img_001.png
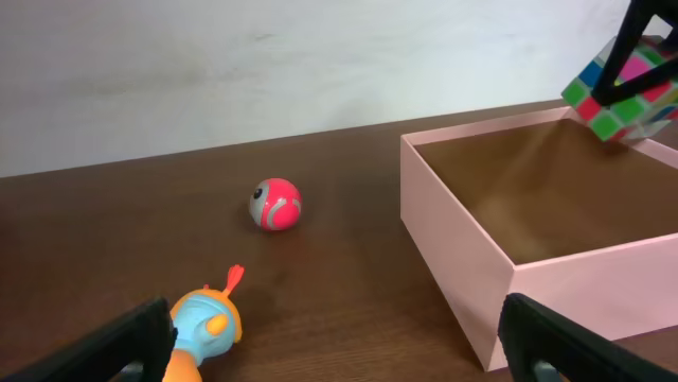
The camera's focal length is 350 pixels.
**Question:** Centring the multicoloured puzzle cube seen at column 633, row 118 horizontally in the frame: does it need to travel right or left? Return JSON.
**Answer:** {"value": "left"}

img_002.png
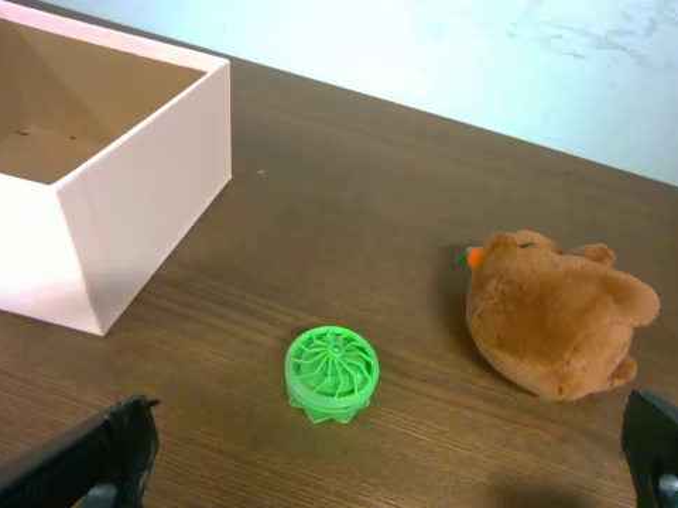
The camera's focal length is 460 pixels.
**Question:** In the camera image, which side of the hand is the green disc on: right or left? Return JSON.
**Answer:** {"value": "left"}

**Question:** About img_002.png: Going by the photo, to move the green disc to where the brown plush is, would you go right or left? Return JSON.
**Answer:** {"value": "right"}

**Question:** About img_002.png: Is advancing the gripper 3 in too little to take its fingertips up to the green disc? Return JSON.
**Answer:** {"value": true}

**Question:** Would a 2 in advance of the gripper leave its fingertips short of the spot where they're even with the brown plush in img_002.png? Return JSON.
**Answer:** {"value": true}

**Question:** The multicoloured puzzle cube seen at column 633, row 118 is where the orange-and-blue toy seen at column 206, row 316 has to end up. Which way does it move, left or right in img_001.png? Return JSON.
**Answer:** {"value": "right"}

